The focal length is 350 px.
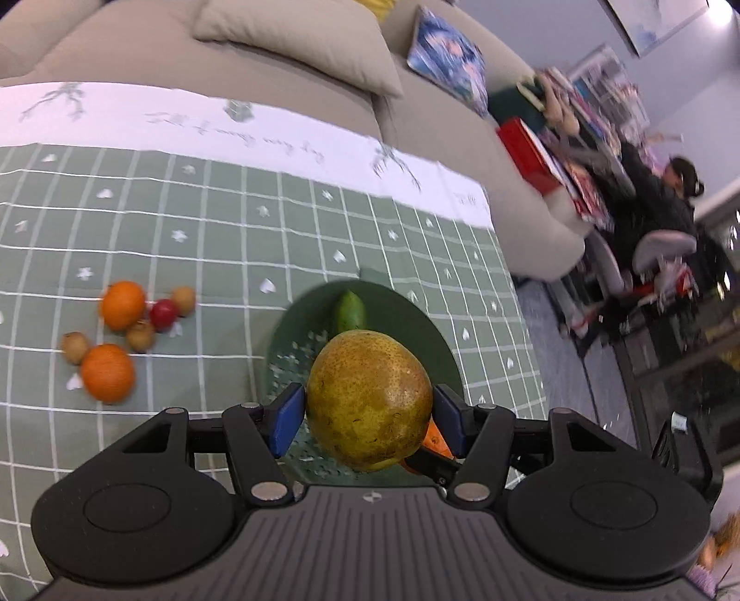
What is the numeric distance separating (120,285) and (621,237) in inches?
71.06

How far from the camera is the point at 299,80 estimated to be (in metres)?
0.528

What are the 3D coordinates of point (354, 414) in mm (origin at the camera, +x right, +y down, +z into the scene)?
(-6, 40, 125)

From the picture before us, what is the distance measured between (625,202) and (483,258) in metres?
1.216

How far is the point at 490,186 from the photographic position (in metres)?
0.798

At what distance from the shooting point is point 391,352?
5.46 inches

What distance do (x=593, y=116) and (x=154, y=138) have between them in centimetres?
159.7

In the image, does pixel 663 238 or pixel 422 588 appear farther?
pixel 663 238

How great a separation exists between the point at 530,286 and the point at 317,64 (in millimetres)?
1405

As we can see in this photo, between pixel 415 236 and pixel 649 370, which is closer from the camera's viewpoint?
pixel 415 236

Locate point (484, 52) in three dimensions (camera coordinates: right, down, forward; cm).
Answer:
(44.5, -101.0, 102.3)

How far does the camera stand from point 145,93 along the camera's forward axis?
0.340 m

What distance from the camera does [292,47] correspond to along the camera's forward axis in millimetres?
494

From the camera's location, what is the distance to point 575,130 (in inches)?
40.55

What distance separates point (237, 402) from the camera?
0.277m

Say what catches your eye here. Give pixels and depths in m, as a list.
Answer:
- pear (368, 400): 0.126 m
- checked tablecloth (208, 222): 0.330 m
- green plate (430, 333): 0.338 m

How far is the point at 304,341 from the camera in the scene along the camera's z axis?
0.333 m

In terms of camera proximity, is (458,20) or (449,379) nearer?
(449,379)
